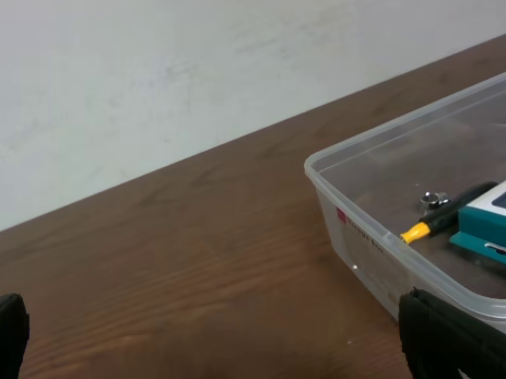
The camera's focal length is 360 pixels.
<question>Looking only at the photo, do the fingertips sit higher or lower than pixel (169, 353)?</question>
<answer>higher</answer>
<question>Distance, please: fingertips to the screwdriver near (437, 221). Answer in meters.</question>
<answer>about 0.284 m</answer>
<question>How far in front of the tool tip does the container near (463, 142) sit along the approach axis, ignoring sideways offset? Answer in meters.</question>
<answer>about 0.260 m</answer>
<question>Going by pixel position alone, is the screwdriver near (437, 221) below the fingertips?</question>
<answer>no</answer>
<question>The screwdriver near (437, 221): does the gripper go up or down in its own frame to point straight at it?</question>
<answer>down</answer>
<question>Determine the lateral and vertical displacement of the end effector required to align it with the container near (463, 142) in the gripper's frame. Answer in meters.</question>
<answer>0.233 m to the right, then 0.045 m down</answer>
